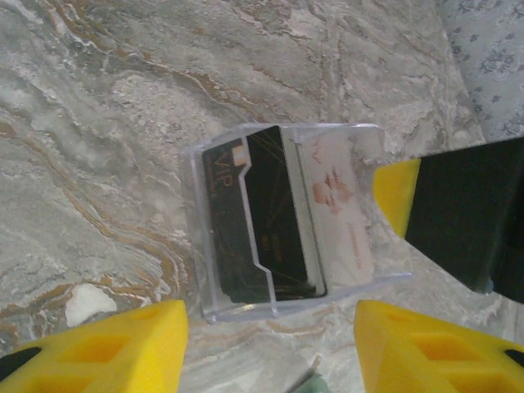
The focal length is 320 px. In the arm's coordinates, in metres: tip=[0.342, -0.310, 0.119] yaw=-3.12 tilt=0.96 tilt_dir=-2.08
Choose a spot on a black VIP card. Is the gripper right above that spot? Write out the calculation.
Black VIP card: at (272, 208)
Where the gripper would land: (160, 314)
Error right in the image ~ 0.038 m
Error up in the image ~ 0.053 m
Image right, in the arm's axes = (cos(yaw), sin(yaw)) = (cos(-3.12), sin(-3.12)) = (-1.000, -0.022)
Image up, in the arm's axes = (-sin(yaw), cos(yaw)) = (0.022, -1.000)
Move = error right * image right + error up * image up = 0.038 * (-1.000, -0.022) + 0.053 * (0.022, -1.000) = (-0.037, -0.054) m
Target = tip + move = (0.342, -0.310) + (-0.037, -0.054) = (0.305, -0.364) m
Distance to move = sqrt((-0.037)**2 + (-0.054)**2) = 0.065 m
Lined up (within 0.02 m)? 0.065 >= 0.02, so no
